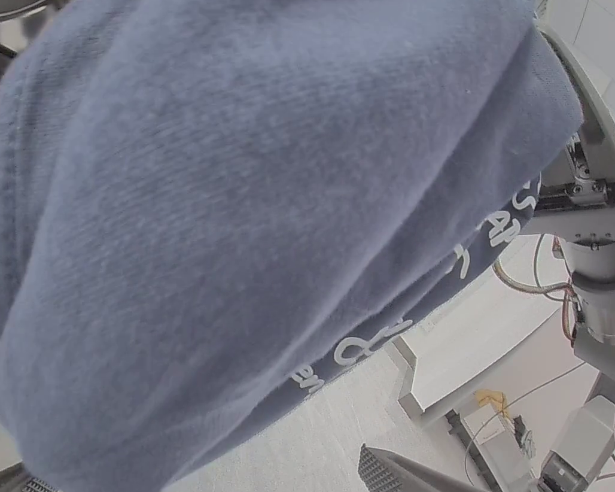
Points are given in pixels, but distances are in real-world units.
Please compute the straight-line distance between the spot at 453,312 and the spot at 355,402.
Answer: 5.5 ft
Pick the farther one: the spot at 431,416 or the spot at 0,455.
Answer: the spot at 431,416
How far does the camera sit from the spot at 394,420?
Answer: 4.9 ft
What distance is there between the spot at 0,455 and the spot at 294,476?
Answer: 2.2 ft
closer one? the spot at 350,418 / the spot at 294,476
Answer: the spot at 294,476
Could you work out the distance between the spot at 350,418 and the spot at 394,420?
Answer: 1.7 ft
